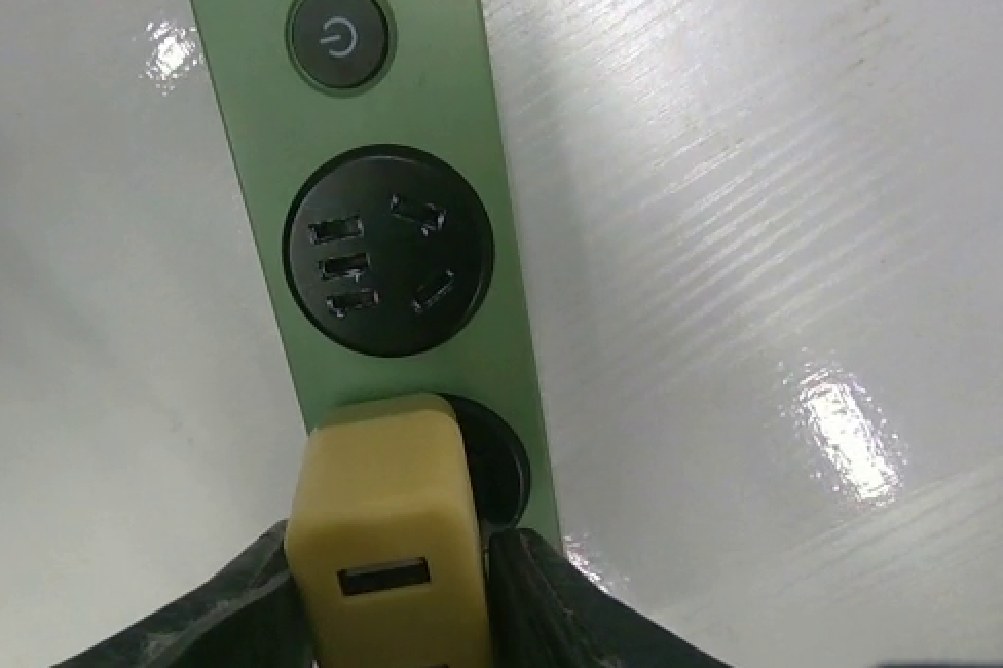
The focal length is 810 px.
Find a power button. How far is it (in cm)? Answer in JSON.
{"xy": [338, 21], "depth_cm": 12.5}
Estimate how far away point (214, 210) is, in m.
0.17
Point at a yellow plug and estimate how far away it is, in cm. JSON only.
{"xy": [385, 545], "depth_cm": 11.6}
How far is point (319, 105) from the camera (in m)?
0.13
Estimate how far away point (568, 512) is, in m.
0.19
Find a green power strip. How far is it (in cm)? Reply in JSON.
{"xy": [420, 93], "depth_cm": 13.0}
